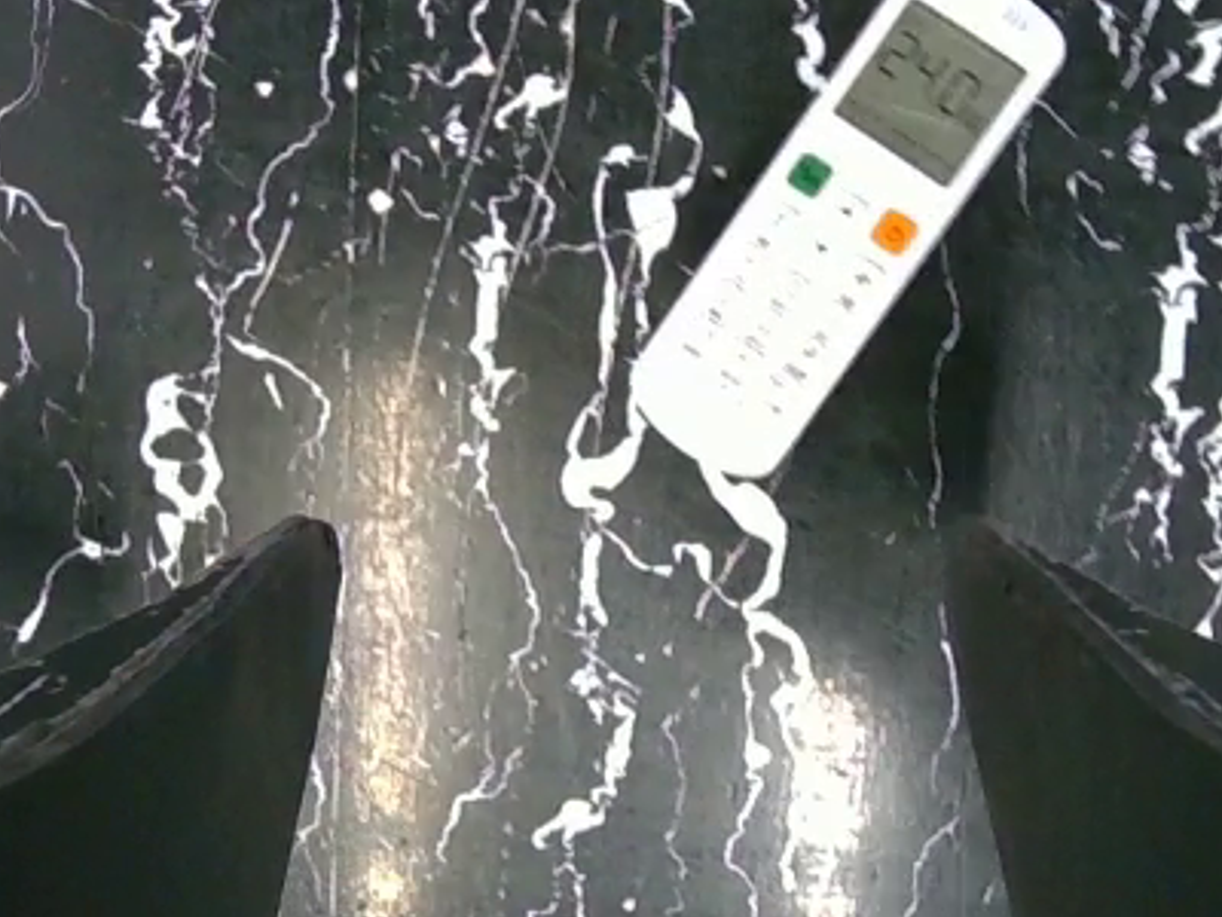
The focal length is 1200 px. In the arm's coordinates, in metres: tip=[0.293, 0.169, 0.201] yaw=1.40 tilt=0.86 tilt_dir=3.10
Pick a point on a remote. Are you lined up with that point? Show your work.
Remote: pixel (881, 163)
Spot straight below the gripper: (753, 457)
Gap right in the picture ≈ 0.033 m
Gap up in the picture ≈ 0.077 m
Picture right, in the arm's axes = (cos(yaw), sin(yaw)) = (cos(1.40), sin(1.40)) = (0.170, 0.985)
Picture up, in the arm's axes = (-sin(yaw), cos(yaw)) = (-0.985, 0.170)
Move = gap right × picture right + gap up × picture up = 0.033 × (0.170, 0.985) + 0.077 × (-0.985, 0.170) = (-0.070, 0.046) m
New position = tip + move = (0.293, 0.169) + (-0.070, 0.046) = (0.223, 0.215) m
Length of the move = √((-0.070)² + 0.046²) = 0.084 m
Lined up (within 0.02 m)? 0.084 ≥ 0.02, so no
